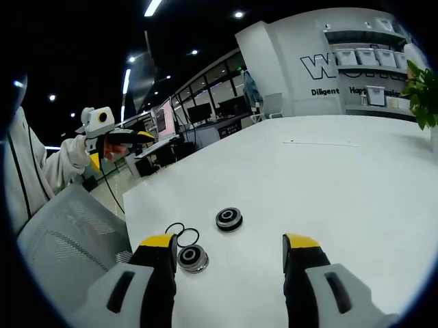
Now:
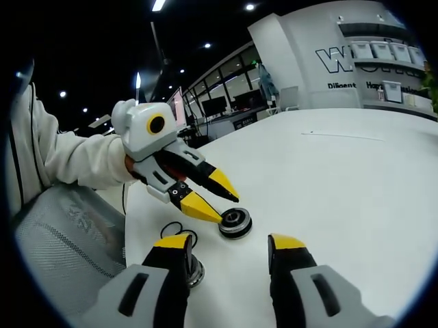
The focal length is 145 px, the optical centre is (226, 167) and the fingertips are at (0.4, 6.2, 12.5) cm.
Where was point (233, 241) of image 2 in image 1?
[229, 233]
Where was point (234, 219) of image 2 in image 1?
[228, 216]
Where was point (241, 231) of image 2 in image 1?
[234, 226]
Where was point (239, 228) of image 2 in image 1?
[232, 223]
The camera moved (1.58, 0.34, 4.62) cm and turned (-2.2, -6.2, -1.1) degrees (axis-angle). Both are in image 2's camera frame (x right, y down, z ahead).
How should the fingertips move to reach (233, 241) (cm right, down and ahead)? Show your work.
In image 1: (229, 233)
Lens distortion: too large to triangulate
Depth ~ 15.9 cm
Right of the camera ~ 0.9 cm
Down from the camera ~ 9.0 cm
Offset = (right, down, depth) - fingertips = (0.9, 9.0, 15.9) - (0.4, 6.2, 12.5) = (0.5, 2.8, 3.4) cm
Between the fingers? no
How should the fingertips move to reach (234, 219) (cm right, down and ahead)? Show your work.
In image 1: (228, 216)
Lens distortion: too large to triangulate
Depth ~ 17.1 cm
Right of the camera ~ 1.0 cm
Down from the camera ~ 6.3 cm
Offset = (right, down, depth) - fingertips = (1.0, 6.3, 17.1) - (0.4, 6.2, 12.5) = (0.6, 0.1, 4.6) cm
Between the fingers? no
